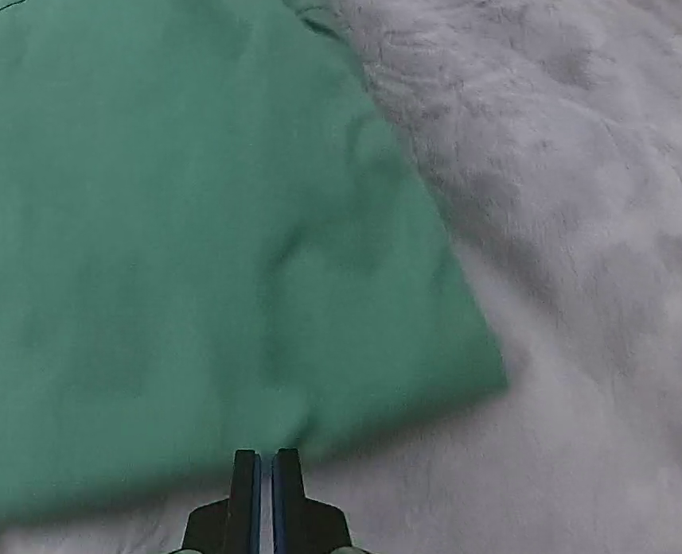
Camera distance of the point at [259, 358]? Use cm. Answer in JSON.
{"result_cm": 13.4}
Find the depth of the point at [615, 496]. Use cm. Answer in JSON.
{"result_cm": 13.4}
depth of the point at [500, 323]
Use cm. Answer in JSON.
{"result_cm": 15.1}
Give me the range from the camera to the point at [341, 361]. Use cm. Answer in JSON.
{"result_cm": 13.4}
Report the depth value at the point at [203, 123]. Use cm. Answer in JSON.
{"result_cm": 15.4}
